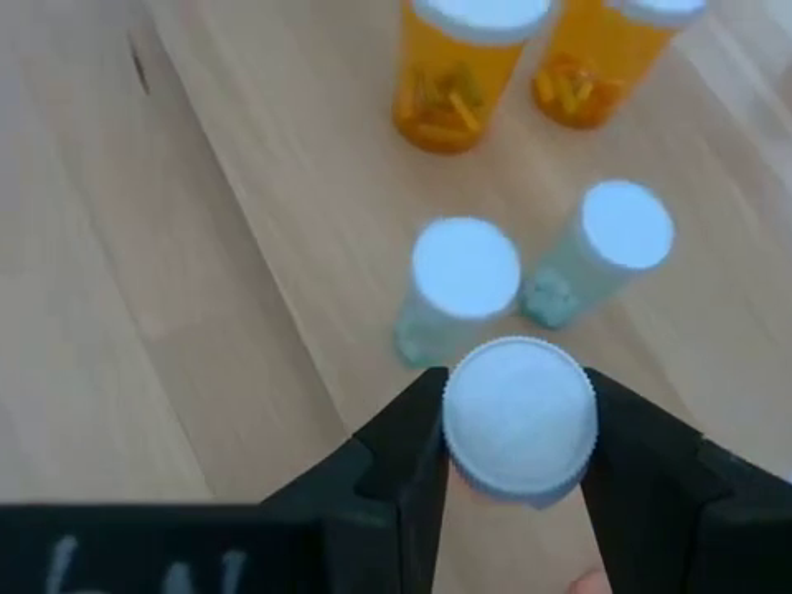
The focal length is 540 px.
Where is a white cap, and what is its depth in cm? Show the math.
Location: (518, 395)
Edges: (519, 337), (519, 500)
Span in the image = 500 − 337 = 163 px
True span ≈ 2.6 cm
Distance from the camera = focal length × true span ÷ span in the image = 540 × 2.6 ÷ 163 = 8.6 cm
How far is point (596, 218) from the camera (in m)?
0.14
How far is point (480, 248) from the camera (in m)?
0.13
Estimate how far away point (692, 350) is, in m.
0.20
